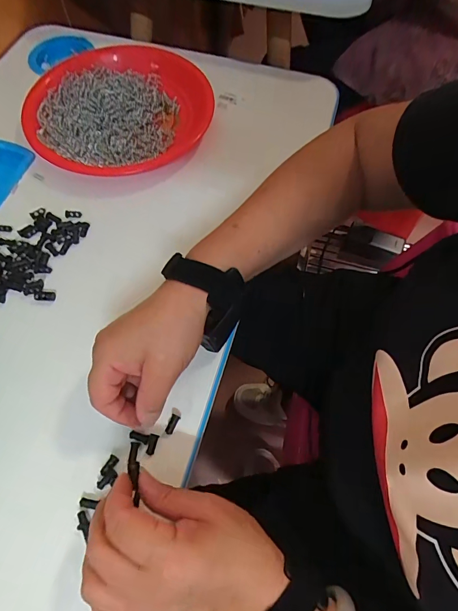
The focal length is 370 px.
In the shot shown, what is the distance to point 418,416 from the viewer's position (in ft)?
0.845

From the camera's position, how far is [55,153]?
0.421 m

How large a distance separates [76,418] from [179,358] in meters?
0.125

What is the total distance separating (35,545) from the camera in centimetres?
27.6

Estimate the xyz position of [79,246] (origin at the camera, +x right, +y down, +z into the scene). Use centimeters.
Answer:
(-16.0, -6.3, 39.6)

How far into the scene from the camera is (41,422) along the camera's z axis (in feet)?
1.043

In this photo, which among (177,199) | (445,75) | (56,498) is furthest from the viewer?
(445,75)

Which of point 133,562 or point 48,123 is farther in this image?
point 48,123

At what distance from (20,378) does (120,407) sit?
11.5cm

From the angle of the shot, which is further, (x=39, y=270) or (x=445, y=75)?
(x=445, y=75)

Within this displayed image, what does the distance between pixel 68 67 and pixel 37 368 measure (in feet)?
1.362

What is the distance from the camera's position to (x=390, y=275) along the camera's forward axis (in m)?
0.529

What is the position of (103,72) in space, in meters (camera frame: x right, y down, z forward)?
(-0.173, -0.320, 0.509)

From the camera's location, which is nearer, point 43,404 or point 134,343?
point 134,343

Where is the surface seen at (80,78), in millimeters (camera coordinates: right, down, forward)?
(-200, -305, 498)

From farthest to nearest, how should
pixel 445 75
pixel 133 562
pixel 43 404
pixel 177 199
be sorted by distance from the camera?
pixel 445 75 > pixel 177 199 > pixel 43 404 > pixel 133 562

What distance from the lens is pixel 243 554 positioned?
0.752ft

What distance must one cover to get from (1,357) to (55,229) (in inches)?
5.62

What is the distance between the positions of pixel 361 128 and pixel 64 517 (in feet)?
1.360

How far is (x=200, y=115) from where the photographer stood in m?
0.465

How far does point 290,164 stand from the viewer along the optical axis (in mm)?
358

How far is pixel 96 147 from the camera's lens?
43.4 centimetres

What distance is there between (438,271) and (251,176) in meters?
0.565
